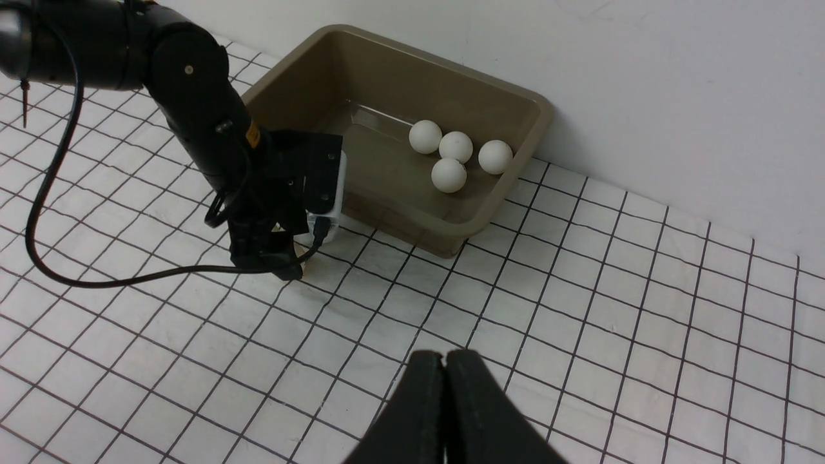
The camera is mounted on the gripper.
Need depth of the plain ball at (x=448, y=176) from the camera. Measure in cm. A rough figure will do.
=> 65 centimeters
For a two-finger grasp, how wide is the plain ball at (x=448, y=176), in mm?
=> 40 millimeters
